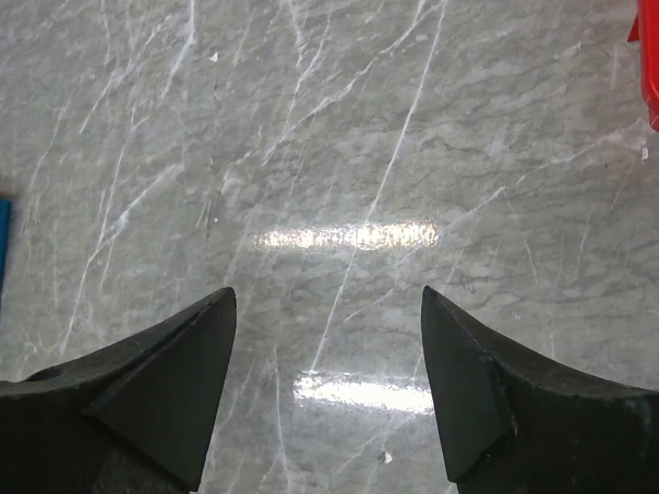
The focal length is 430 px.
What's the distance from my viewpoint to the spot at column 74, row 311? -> 18.3 in.
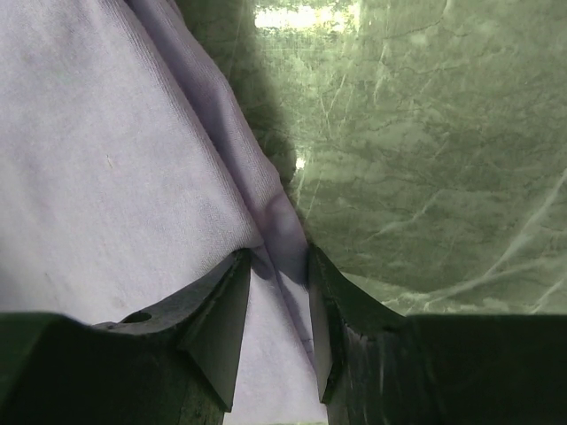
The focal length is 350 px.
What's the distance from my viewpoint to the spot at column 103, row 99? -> 5.1 in.
